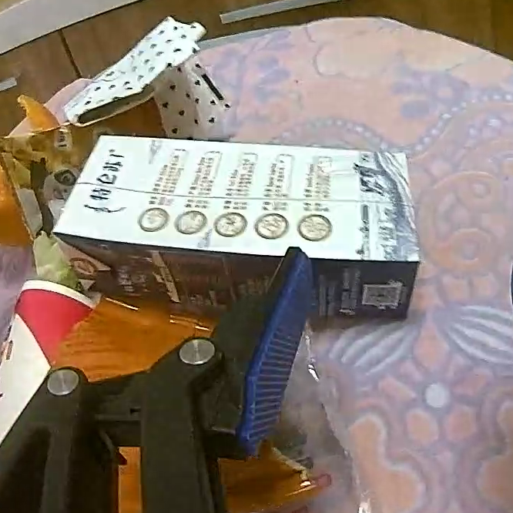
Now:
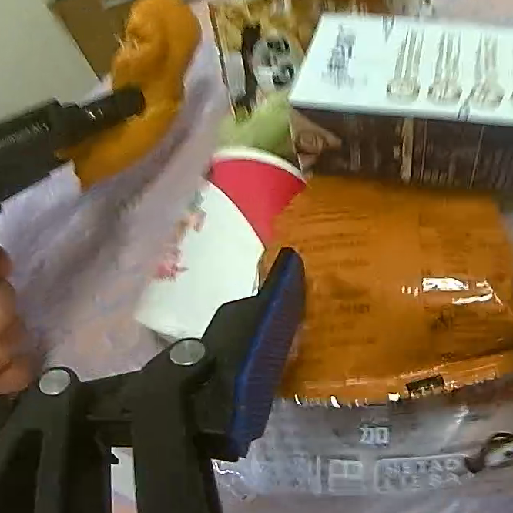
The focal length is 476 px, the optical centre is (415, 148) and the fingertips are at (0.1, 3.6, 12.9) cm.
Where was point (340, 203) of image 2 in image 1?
[111, 333]
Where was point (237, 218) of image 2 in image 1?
[34, 347]
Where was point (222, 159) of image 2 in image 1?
[24, 290]
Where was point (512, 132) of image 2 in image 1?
[254, 260]
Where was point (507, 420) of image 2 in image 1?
out of view
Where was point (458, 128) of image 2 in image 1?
[200, 257]
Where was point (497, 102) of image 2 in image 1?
[241, 230]
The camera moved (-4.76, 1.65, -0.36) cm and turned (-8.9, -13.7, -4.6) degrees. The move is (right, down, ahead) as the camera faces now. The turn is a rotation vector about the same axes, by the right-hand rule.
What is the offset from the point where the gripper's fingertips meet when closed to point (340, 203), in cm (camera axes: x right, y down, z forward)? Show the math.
In image 1: (111, 333)
Lens distortion: too large to triangulate
Depth by eye ≈ 16.0 cm
Right of the camera = (x - centre x) * depth / focal length = (340 - 415) * 16.0 / 476 = -2.5 cm
Down from the camera = (y - centre y) * depth / focal length = (203 - 148) * 16.0 / 476 = 1.8 cm
Offset = (right, down, depth) - fingertips = (-2.5, 1.8, 16.0) - (0.1, 3.6, 12.9) = (-2.6, -1.8, 3.1) cm
Would the fingertips close on that exact spot? no
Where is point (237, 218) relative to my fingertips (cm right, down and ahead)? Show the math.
In image 1: (34, 347)
Lens distortion: too large to triangulate
Depth by eye ≈ 15.4 cm
Right of the camera ≈ -6.1 cm
Down from the camera ≈ 2.4 cm
Offset = (right, down, depth) - fingertips = (-6.1, 2.4, 15.4) - (0.1, 3.6, 12.9) = (-6.2, -1.2, 2.5) cm
Would the fingertips close on that exact spot? no
